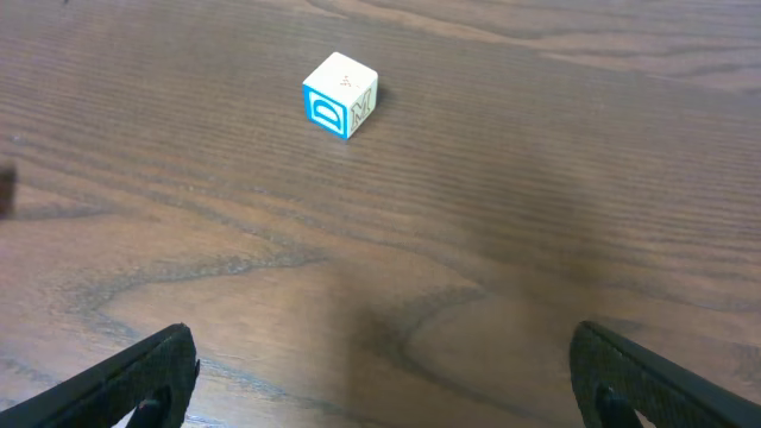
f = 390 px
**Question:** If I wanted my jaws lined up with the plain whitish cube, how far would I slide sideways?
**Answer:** 0.020 m left

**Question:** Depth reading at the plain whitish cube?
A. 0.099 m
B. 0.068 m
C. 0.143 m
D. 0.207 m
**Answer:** D

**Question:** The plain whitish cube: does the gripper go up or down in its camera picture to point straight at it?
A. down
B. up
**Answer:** B

